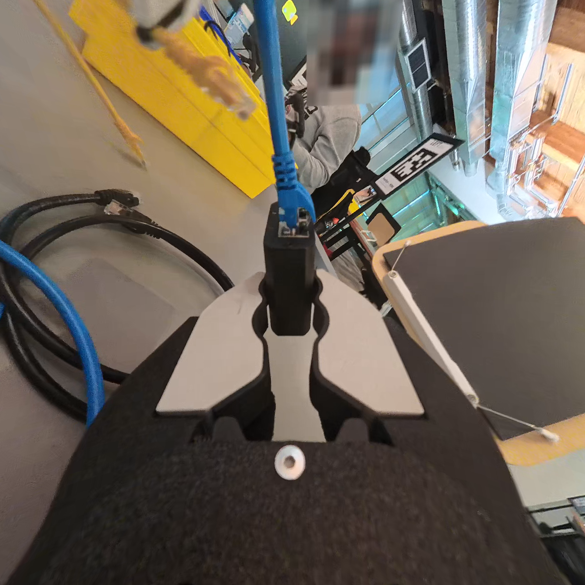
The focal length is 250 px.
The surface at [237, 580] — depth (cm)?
Roughly 3.6cm.
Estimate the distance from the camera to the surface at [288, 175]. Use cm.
Roughly 8.9cm.
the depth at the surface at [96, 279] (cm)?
Roughly 15.4cm.
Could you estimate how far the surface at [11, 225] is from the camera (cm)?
Roughly 12.5cm.
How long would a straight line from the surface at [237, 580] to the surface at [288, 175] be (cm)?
Roughly 10.1cm.
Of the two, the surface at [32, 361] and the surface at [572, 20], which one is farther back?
The surface at [572, 20].
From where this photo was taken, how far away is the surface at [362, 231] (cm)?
Roughly 287.2cm.
